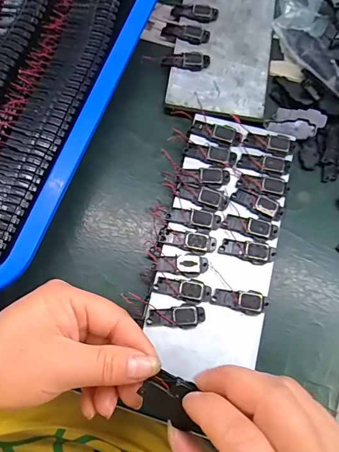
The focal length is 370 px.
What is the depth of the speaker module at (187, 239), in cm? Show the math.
Endpoints: (159, 236), (216, 246)
Real size ≈ 4.1 cm
Size in the image = √((216 − 159)² + (246 − 236)²) = 58 px
Depth = focal length × real size ÷ size in the image = 370 × 4.1 ÷ 58 = 26.2 cm
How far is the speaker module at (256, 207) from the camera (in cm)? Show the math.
Endpoints: (232, 193), (281, 214)
Real size ≈ 3.9 cm
Size in the image = √((281 − 232)² + (214 − 193)²) = 53 px
Depth = focal length × real size ÷ size in the image = 370 × 3.9 ÷ 53 = 27.2 cm
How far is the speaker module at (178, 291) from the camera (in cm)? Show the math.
Endpoints: (152, 286), (210, 294)
Real size ≈ 4.1 cm
Size in the image = √((210 − 152)² + (294 − 286)²) = 59 px
Depth = focal length × real size ÷ size in the image = 370 × 4.1 ÷ 59 = 25.7 cm
